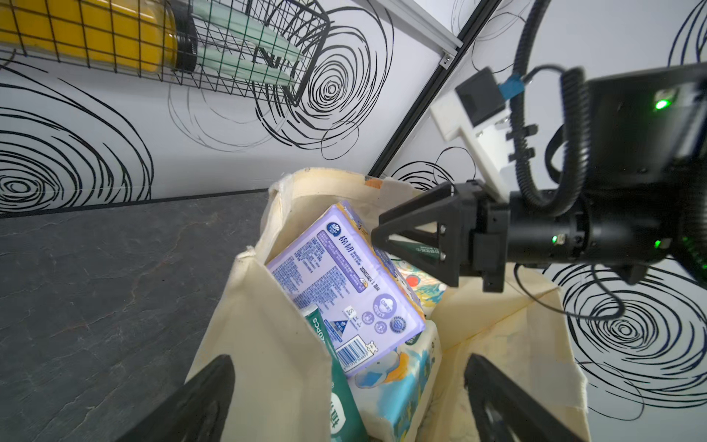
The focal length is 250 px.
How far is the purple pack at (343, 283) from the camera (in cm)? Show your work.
Real size ≈ 13.0 cm
Edges: (305, 231), (392, 349)
Size in pixels = √((392 - 305)² + (349 - 231)²) = 147 px
Depth = focal length × real size / size in pixels = 250 × 13.0 / 147 = 22.1 cm
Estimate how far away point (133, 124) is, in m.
0.370
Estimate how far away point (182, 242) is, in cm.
41.9
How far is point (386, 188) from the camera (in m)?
0.295
